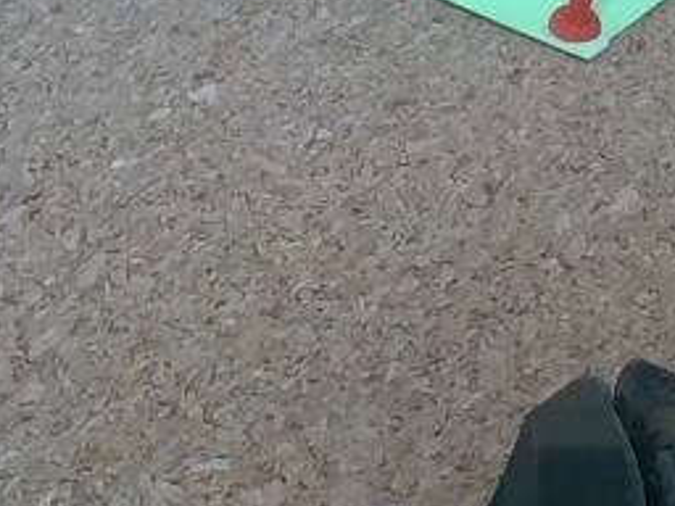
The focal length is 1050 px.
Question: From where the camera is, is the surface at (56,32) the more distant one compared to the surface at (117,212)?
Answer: Yes.

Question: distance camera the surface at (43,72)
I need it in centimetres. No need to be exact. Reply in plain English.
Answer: The depth is 16 cm.

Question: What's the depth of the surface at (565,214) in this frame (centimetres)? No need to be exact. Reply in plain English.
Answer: 13 cm.

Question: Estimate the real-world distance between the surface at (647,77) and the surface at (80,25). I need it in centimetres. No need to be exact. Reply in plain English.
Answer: Roughly 8 cm.

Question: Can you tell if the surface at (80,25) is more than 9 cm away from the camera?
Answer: Yes.

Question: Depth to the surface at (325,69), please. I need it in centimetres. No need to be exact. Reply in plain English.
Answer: Estimated at 15 cm.

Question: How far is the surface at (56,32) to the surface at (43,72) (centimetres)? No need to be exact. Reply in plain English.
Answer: It comes to 1 cm.

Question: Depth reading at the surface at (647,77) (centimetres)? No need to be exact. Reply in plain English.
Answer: Somewhere near 14 cm.

